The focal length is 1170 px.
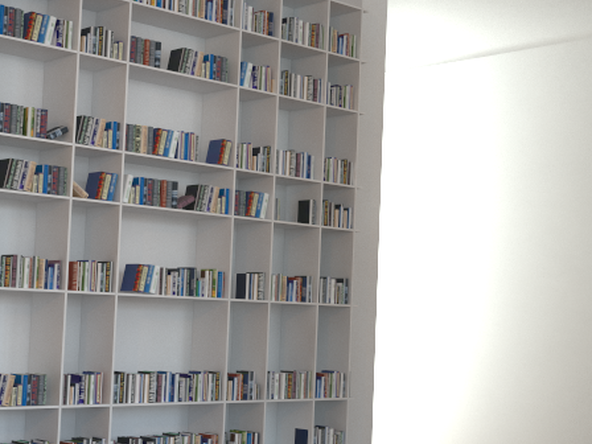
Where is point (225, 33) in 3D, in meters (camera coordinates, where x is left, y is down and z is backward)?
(0.28, -0.75, -4.73)

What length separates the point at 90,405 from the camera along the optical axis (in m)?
4.15

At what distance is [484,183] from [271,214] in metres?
3.02

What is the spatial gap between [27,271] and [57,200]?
11.9 inches

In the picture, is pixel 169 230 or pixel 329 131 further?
pixel 329 131

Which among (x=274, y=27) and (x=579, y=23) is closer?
(x=274, y=27)

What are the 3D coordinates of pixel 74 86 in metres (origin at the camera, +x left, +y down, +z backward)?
(0.78, -0.47, -4.17)

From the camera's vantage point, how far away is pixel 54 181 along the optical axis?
4.11 m

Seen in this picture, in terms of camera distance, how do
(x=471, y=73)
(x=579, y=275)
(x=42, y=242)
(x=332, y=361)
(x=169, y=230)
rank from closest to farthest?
(x=42, y=242) < (x=169, y=230) < (x=332, y=361) < (x=579, y=275) < (x=471, y=73)

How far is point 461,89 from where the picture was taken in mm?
7674

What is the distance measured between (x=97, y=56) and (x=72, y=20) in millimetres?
151

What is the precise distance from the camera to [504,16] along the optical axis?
6.70 m

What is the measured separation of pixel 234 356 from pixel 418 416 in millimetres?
3145

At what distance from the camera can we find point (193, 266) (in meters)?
4.76

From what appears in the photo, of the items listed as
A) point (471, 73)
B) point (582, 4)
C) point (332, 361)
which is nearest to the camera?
point (332, 361)

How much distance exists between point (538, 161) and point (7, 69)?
386 centimetres

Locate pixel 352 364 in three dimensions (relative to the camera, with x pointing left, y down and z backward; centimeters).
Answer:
(-26, 65, -533)

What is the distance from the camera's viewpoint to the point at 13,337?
4.22 m

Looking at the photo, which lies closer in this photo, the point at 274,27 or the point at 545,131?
the point at 274,27

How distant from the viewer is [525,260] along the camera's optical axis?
716 cm

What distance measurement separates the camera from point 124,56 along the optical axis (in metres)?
4.32

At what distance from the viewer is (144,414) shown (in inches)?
180

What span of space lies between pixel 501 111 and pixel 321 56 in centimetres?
269
